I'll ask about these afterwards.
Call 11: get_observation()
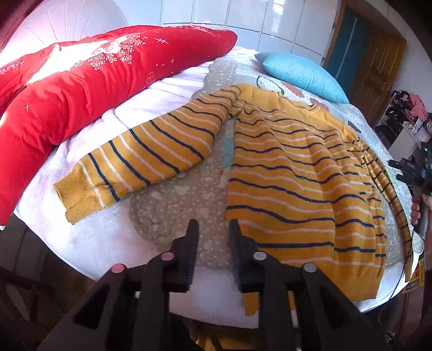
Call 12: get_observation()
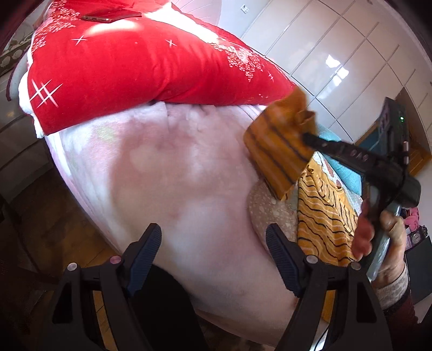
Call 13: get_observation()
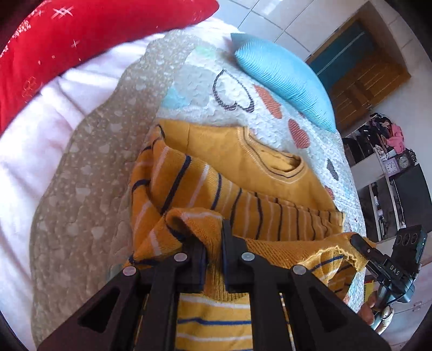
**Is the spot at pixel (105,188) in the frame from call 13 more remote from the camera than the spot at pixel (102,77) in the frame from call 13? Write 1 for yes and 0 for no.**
0

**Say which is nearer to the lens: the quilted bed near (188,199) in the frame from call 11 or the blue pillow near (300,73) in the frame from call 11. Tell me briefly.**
The quilted bed, by the look of it.

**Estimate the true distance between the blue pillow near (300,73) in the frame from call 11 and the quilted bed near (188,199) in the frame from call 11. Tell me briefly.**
About 68 cm, straight-line.

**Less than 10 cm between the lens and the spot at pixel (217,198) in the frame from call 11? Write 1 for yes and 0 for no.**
0

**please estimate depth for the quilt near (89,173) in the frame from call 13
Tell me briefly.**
Close to 14 cm.

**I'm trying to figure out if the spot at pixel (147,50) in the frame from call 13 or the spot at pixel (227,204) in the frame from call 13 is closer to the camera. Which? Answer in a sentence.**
Pretty sure it's the spot at pixel (227,204) in the frame from call 13.

